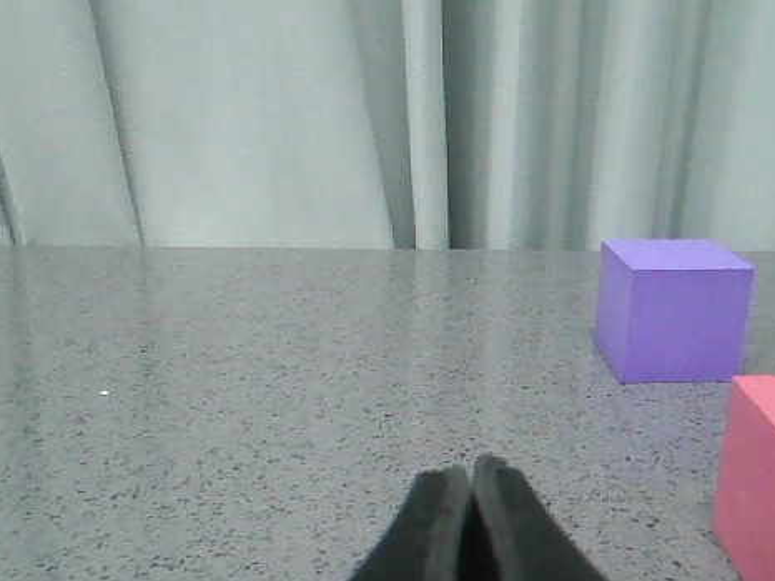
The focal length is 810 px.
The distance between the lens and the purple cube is 39.4 centimeters.
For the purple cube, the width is 7.9 centimeters.
